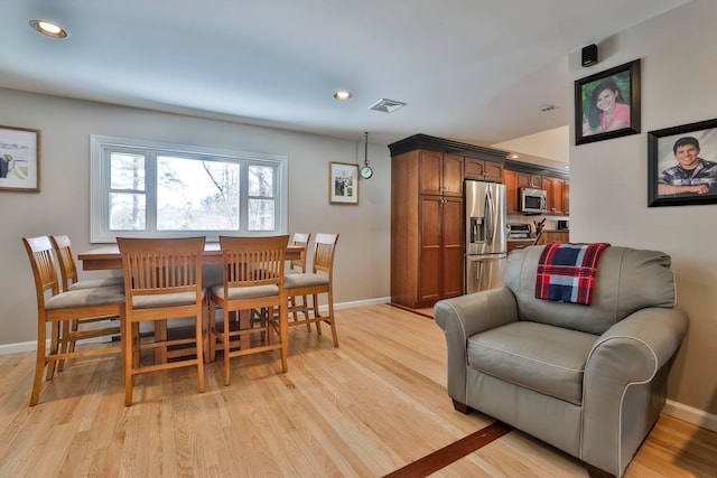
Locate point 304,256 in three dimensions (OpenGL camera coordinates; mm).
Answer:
(-555, -183, -3354)

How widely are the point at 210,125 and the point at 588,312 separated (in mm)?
3799

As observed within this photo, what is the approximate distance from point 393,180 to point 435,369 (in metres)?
2.88

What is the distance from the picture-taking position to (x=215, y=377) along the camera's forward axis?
2.38 m

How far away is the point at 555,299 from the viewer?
1.96m

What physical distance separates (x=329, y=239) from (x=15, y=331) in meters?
2.86

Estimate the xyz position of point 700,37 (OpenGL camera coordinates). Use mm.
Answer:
(1839, 1083, -1765)

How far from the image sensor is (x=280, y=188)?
399 centimetres

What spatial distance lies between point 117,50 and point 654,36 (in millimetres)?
3353

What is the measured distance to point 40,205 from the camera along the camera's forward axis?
2930 mm

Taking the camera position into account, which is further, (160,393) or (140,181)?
(140,181)

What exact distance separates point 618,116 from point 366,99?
6.27 ft

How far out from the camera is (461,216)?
4684 mm

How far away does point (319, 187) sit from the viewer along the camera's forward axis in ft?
13.9

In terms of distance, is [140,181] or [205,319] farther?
[140,181]

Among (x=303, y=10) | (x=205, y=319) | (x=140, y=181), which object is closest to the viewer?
(x=303, y=10)

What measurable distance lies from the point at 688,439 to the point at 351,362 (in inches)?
78.8

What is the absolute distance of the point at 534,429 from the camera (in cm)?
157

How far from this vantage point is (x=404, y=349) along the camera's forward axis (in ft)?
9.62

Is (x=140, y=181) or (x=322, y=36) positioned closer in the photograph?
(x=322, y=36)

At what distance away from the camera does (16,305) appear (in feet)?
9.45

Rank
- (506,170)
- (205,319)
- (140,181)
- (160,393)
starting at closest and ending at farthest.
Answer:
(160,393), (205,319), (140,181), (506,170)

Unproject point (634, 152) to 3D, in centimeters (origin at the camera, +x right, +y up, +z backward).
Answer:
(170, 53, -202)
